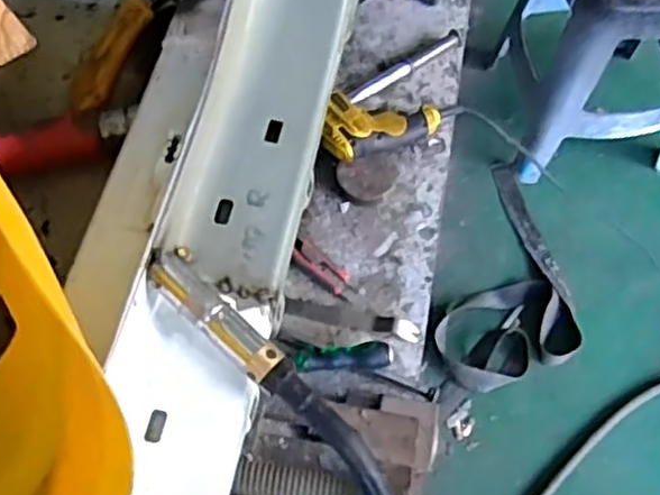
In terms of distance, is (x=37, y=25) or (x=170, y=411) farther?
(x=37, y=25)

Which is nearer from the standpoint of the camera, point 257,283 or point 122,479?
point 122,479

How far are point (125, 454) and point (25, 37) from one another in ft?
1.211

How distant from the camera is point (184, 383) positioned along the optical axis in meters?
0.476

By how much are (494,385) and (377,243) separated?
56.3 centimetres

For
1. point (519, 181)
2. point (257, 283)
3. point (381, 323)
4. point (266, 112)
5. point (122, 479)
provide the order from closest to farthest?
1. point (122, 479)
2. point (257, 283)
3. point (266, 112)
4. point (381, 323)
5. point (519, 181)

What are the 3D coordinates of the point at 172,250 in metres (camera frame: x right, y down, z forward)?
(-0.101, 0.002, 0.502)

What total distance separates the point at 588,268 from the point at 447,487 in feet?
1.907

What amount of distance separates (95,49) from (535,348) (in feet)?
3.546

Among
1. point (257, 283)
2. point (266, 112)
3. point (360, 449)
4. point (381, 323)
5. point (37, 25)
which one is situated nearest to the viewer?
point (360, 449)

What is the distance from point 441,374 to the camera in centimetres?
150.2

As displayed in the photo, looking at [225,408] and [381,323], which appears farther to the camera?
[381,323]

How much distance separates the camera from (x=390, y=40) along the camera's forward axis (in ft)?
3.964

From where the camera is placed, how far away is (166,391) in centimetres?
47.5

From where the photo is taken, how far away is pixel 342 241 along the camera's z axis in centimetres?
104.5

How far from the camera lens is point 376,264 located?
1.027 m

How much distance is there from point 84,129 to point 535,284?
112.3cm

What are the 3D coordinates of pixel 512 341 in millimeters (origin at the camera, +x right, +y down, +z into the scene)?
(361, 186, 1523)

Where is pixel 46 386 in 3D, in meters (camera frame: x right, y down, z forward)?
(-0.158, 0.078, 0.439)

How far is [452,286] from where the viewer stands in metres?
1.621

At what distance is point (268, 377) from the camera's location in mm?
458

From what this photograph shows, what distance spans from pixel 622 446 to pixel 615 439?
1.7 cm

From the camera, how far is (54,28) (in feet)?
2.400
